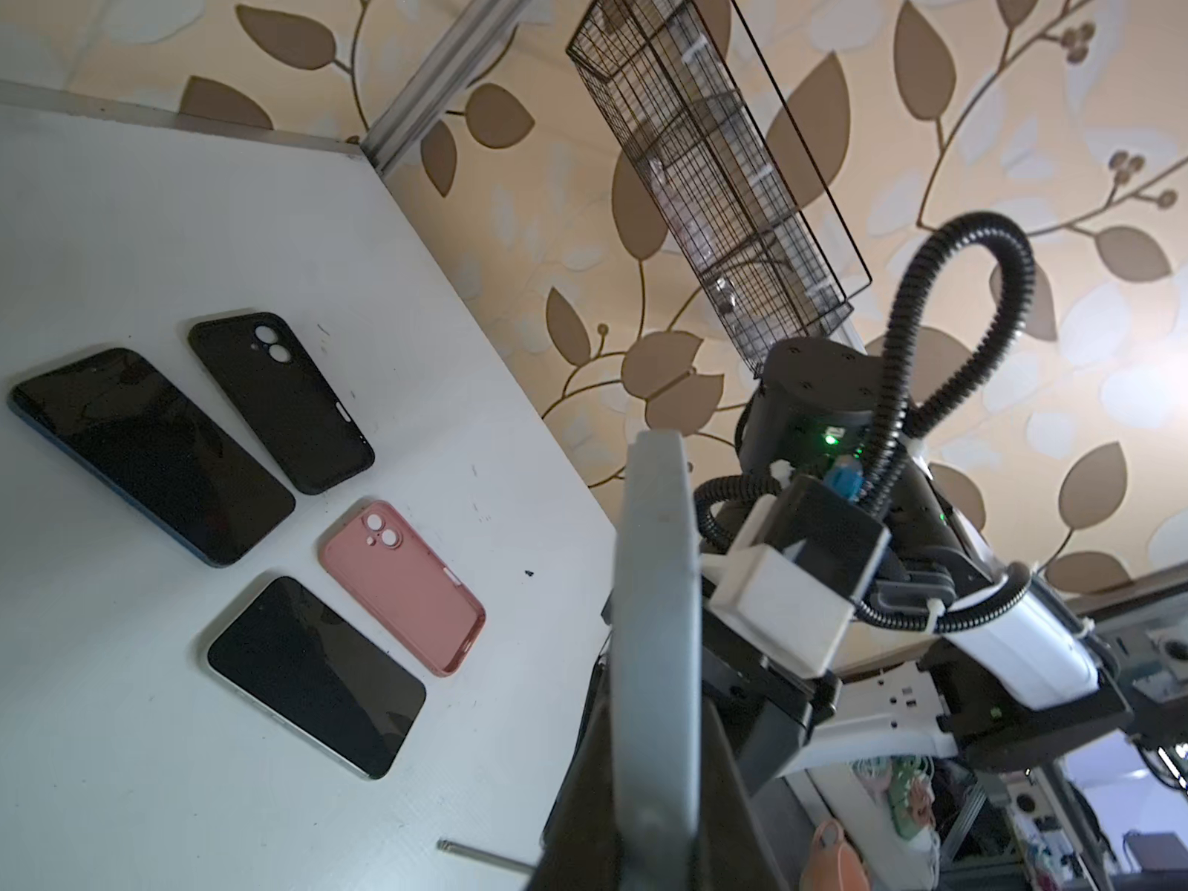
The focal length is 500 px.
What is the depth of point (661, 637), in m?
0.06
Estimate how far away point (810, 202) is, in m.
0.59
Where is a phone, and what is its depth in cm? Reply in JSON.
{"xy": [105, 403], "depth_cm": 32.0}
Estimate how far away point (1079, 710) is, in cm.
35.7
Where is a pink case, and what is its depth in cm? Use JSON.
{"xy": [402, 583], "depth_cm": 43.6}
